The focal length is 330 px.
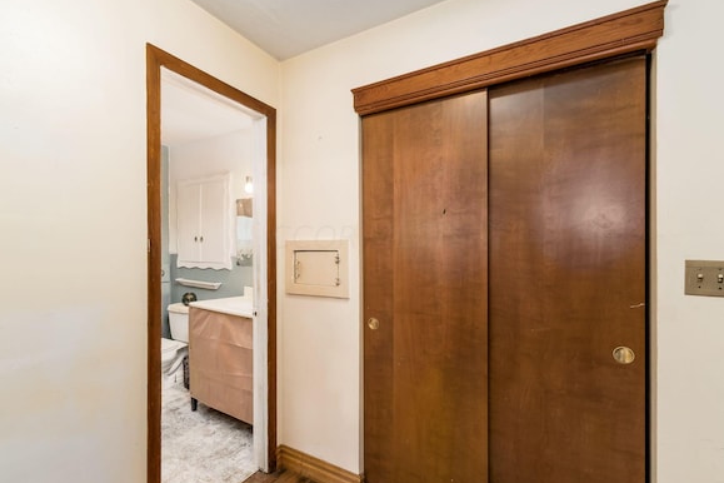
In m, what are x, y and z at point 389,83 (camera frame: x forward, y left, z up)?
(1.63, -0.13, 0.78)

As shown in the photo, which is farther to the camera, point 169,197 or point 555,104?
point 169,197

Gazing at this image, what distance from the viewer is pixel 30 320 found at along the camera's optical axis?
100 cm

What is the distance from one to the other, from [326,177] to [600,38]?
128 cm

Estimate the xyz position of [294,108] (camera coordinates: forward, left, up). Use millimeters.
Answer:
(1952, 404, 790)

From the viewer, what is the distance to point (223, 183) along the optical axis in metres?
3.28

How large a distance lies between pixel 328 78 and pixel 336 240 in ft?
2.97

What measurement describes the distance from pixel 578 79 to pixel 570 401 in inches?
49.2

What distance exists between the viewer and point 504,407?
4.82ft

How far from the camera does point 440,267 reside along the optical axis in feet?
5.15

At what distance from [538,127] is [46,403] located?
2011mm

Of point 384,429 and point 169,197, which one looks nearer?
point 384,429

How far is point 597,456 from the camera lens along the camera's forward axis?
1.31 meters

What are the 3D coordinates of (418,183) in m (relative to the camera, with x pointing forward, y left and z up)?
(1.61, -0.27, 0.28)

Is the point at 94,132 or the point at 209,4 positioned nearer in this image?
the point at 94,132

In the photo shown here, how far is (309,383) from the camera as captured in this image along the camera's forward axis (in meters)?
1.92

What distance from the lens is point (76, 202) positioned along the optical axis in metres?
1.10

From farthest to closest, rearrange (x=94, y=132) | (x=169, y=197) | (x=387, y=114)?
1. (x=169, y=197)
2. (x=387, y=114)
3. (x=94, y=132)

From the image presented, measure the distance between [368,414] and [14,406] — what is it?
1391 millimetres

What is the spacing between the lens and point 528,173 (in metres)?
1.41

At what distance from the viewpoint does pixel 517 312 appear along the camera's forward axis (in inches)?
56.7

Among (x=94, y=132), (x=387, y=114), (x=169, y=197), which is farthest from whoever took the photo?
(x=169, y=197)

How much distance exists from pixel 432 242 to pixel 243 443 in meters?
1.85
